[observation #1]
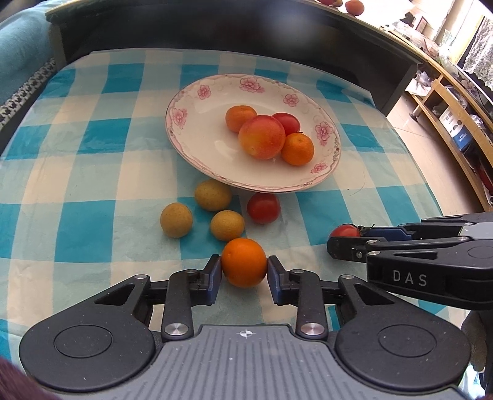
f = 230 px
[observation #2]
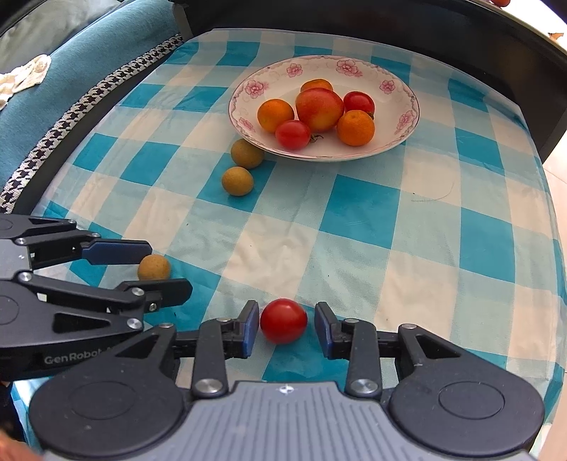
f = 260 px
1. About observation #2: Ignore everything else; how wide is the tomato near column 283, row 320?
The physical width of the tomato near column 283, row 320 comes out to 2.6 centimetres.
